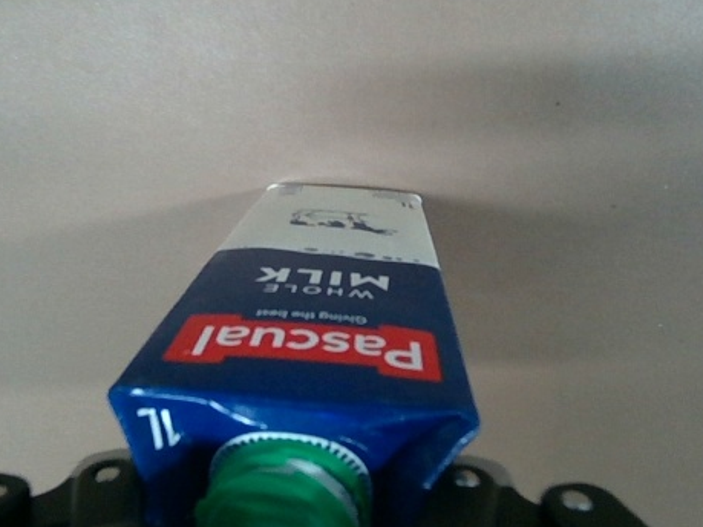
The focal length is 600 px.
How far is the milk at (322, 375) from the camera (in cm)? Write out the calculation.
Actual span ≈ 7.4 cm
Edge pixels: (121, 429), (457, 340)
Span in the image = sqrt((457 - 121)^2 + (429 - 340)^2) = 348 px
Distance from the camera = focal length * actual span / span in the image = 600 * 7.4 / 348 = 12.8 cm
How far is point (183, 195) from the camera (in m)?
0.297
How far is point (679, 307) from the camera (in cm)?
30.5
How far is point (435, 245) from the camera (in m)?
0.301
